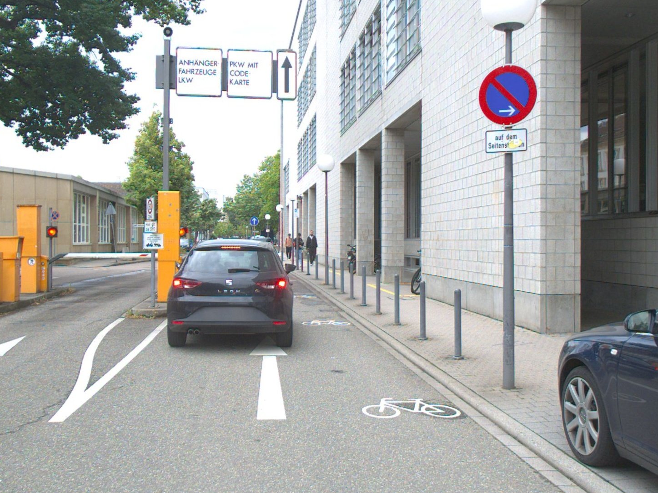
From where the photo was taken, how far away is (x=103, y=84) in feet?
87.2

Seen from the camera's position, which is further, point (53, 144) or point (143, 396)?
point (53, 144)

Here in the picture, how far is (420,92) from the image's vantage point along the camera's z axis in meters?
18.8

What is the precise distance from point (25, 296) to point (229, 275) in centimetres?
908

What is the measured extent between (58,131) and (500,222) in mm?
23145

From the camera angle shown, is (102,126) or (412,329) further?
(102,126)

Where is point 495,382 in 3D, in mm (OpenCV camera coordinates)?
(1724, 1343, 7655)

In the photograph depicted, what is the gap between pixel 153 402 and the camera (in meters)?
6.73

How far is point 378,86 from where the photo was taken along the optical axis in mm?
27172

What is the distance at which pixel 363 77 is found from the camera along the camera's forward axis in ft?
94.3

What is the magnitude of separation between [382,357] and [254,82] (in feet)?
29.7

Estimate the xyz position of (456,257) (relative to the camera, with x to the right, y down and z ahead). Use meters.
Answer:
(2.71, 0.23, 15.70)

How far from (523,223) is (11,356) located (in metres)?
7.84

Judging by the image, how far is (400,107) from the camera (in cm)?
2113

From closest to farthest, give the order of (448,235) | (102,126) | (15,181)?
(448,235)
(102,126)
(15,181)

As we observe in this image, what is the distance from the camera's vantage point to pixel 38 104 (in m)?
29.5

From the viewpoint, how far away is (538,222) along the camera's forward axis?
11368mm

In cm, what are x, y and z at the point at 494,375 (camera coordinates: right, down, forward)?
(180, 133, 801)

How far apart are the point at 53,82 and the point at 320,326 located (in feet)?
67.1

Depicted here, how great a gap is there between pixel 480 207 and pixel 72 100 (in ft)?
57.9

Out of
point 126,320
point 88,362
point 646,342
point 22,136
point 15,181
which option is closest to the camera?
point 646,342

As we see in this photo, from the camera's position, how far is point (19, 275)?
15624 mm

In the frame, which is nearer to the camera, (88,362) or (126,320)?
(88,362)
